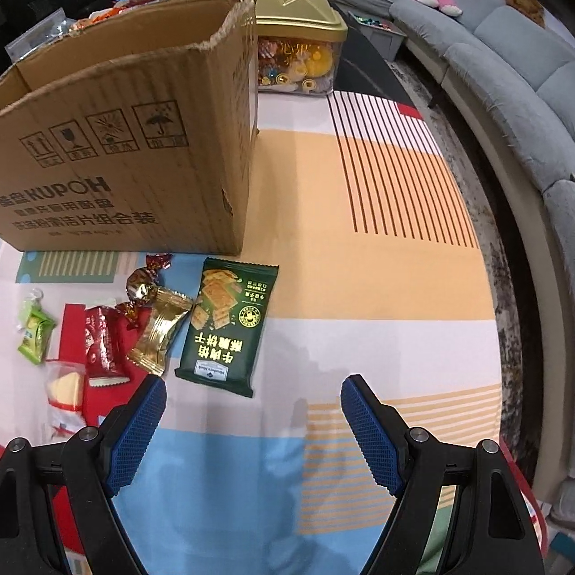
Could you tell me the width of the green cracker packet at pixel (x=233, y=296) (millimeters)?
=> 47 mm
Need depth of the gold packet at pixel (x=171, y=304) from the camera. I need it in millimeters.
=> 188 mm
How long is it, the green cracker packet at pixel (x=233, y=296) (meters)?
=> 0.09 m
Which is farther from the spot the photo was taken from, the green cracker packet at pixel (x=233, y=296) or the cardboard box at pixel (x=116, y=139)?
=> The green cracker packet
